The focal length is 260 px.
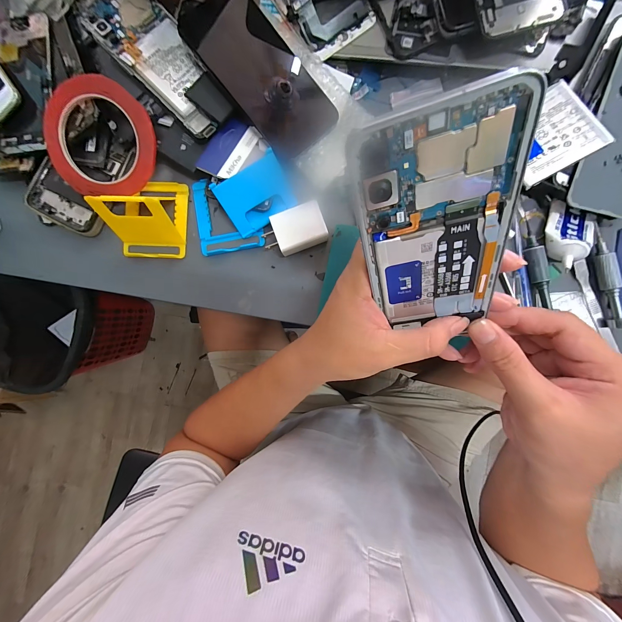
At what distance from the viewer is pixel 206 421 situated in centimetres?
31.7

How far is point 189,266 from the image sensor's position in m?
0.294

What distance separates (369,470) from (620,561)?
4.273 feet

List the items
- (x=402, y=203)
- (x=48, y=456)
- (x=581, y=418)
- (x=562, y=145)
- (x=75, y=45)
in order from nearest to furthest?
(x=402, y=203) < (x=581, y=418) < (x=562, y=145) < (x=75, y=45) < (x=48, y=456)

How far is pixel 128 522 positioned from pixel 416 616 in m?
0.230

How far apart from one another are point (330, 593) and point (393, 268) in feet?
0.735

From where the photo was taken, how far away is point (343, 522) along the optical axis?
0.231 m

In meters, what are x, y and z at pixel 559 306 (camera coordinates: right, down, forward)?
(0.251, -0.005, 0.264)

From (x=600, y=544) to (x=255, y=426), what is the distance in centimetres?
136.3

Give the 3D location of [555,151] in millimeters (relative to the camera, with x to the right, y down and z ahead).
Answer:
(219, -143, 235)

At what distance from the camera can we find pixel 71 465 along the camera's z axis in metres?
1.084

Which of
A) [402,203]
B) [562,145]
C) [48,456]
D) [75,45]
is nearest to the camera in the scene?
[402,203]

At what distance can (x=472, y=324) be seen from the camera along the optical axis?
194 mm

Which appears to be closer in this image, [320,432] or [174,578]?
[174,578]

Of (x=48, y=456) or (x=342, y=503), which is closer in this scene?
(x=342, y=503)

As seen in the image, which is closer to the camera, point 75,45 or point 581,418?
point 581,418

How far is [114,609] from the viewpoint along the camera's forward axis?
159 mm

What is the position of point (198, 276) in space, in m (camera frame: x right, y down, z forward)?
(-0.127, -0.038, 0.294)

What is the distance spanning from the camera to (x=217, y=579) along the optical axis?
17.8 centimetres

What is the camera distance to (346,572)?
0.192 m

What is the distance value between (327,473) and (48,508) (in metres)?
1.488

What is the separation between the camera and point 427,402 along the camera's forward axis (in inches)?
19.98
